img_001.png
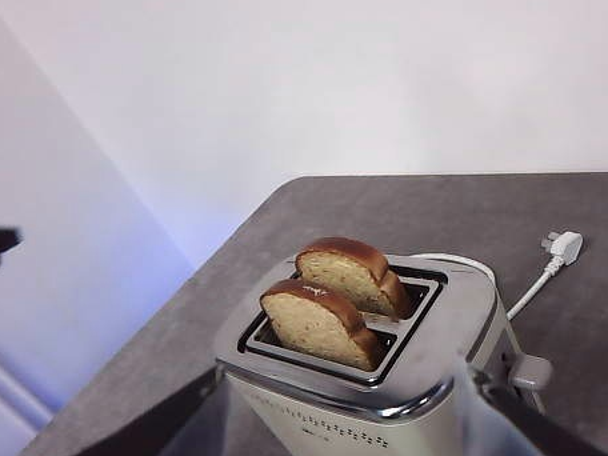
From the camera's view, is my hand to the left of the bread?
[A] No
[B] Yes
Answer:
[A] No
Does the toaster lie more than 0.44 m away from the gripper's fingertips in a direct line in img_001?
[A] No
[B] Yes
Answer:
[A] No
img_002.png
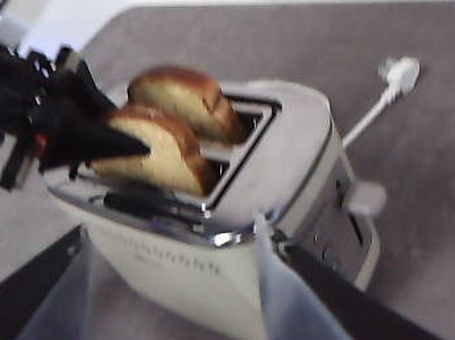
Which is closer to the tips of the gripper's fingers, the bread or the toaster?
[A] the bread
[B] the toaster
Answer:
[B] the toaster
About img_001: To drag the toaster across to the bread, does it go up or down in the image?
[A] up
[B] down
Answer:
[A] up
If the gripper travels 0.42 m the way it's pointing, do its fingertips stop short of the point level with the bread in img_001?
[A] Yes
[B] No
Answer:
[B] No
